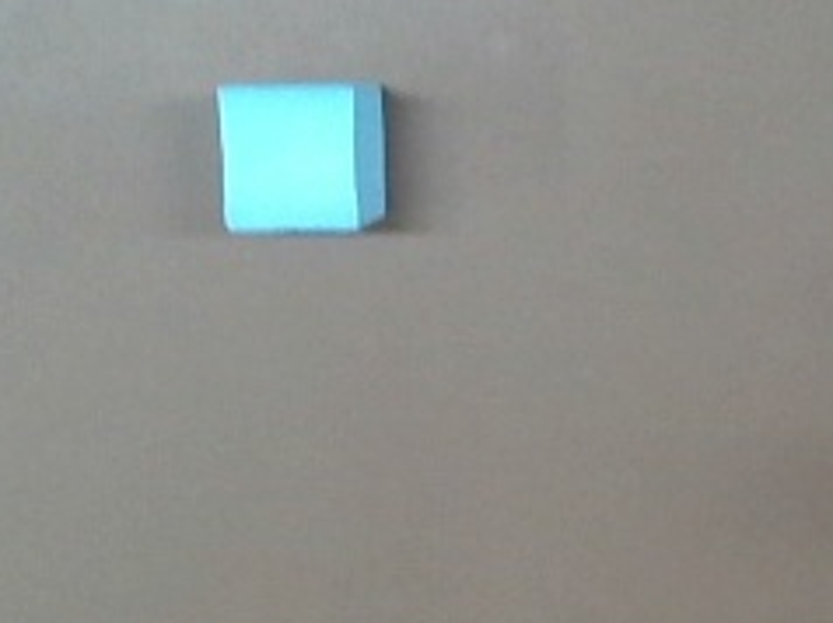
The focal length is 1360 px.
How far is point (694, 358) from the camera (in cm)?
64.3
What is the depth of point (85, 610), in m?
0.676
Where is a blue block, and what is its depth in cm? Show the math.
Position in the image: (302, 148)
Endpoints: (222, 159), (383, 159)
Apparent size = 383 - 222 = 161 px
Physical size ≈ 6.9 cm
Distance from the camera = focal length * physical size / apparent size = 1360 * 6.9 / 161 = 58.3 cm
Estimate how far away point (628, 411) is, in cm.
64.8
